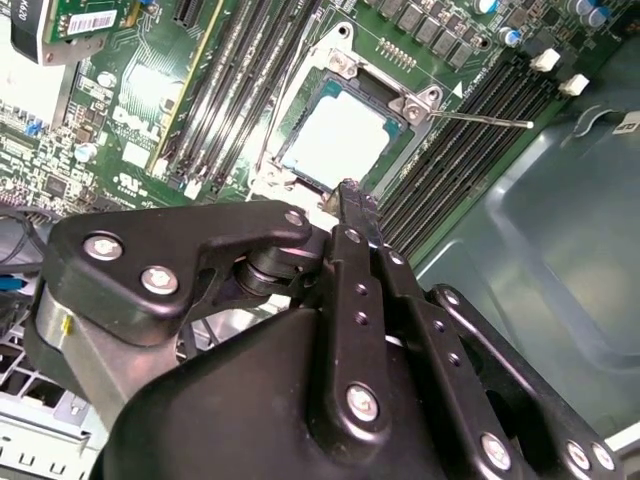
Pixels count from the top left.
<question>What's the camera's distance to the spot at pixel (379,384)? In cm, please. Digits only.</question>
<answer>6.7</answer>
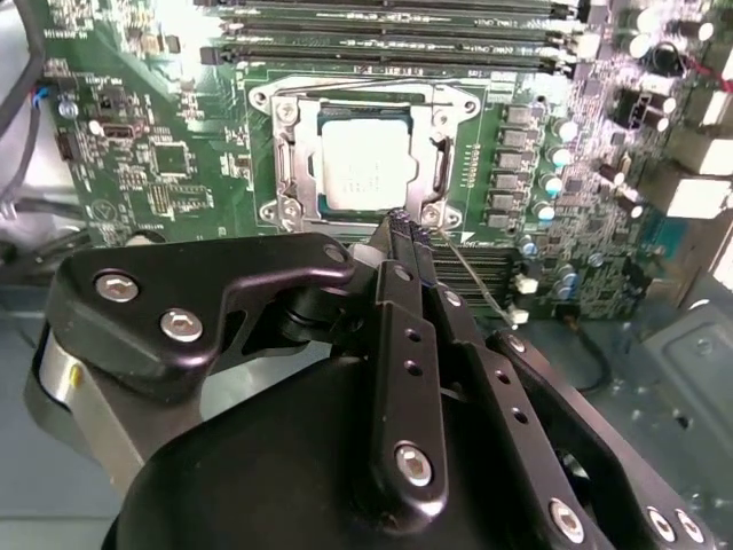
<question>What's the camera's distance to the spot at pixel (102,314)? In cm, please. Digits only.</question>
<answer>6.5</answer>
